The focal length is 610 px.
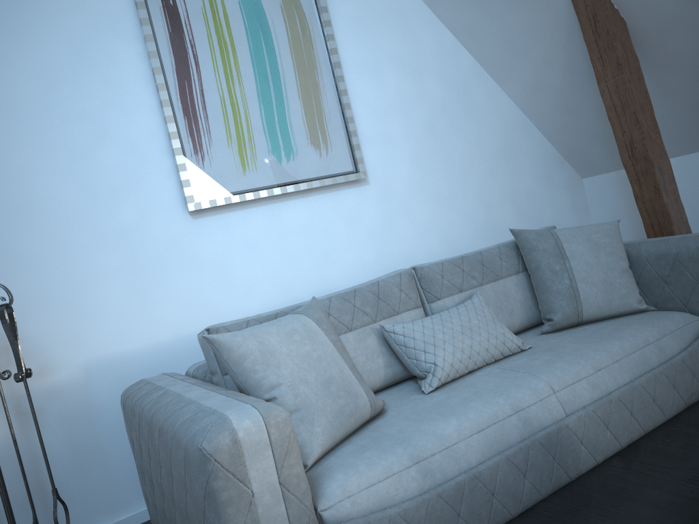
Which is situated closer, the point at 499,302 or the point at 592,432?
the point at 592,432

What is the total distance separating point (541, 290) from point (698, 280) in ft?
2.07

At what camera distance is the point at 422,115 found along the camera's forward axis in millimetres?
3436

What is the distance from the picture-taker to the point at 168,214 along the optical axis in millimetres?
2671

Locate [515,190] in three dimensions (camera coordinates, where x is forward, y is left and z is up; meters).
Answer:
(3.76, -1.03, 0.45)

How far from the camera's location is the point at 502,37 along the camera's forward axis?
11.3ft

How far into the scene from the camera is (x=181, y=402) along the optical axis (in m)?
1.75

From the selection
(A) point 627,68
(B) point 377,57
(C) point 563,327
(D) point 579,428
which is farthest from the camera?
(B) point 377,57

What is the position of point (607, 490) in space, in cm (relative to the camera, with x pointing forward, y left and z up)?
(190, -81, -72)

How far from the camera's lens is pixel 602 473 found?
2012mm

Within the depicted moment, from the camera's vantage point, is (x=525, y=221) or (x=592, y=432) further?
(x=525, y=221)

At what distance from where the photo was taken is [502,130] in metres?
3.75

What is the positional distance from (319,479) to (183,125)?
1.71 metres

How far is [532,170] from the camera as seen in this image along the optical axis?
12.7 feet

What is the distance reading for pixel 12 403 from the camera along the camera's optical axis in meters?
2.32

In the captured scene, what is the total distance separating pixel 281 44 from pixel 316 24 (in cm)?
24

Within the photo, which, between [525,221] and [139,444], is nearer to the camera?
[139,444]

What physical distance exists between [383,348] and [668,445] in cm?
105

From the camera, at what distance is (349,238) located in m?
3.13

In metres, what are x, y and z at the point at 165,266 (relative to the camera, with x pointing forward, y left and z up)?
(2.65, 0.80, -0.02)

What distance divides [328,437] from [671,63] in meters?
2.58

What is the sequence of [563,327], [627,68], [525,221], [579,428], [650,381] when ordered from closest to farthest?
1. [579,428]
2. [650,381]
3. [563,327]
4. [627,68]
5. [525,221]

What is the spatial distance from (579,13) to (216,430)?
2.69 meters
